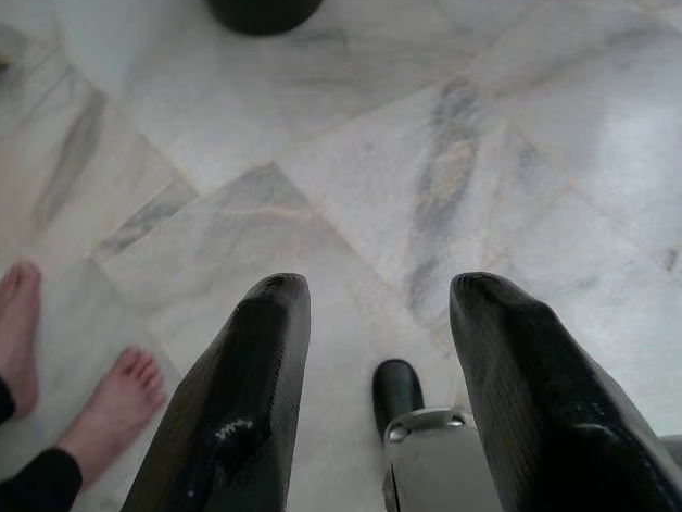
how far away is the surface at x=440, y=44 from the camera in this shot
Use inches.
30.9 inches
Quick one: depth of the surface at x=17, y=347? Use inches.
27.1 inches
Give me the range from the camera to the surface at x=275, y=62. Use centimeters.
82.4 centimeters
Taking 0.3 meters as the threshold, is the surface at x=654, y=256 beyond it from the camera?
yes
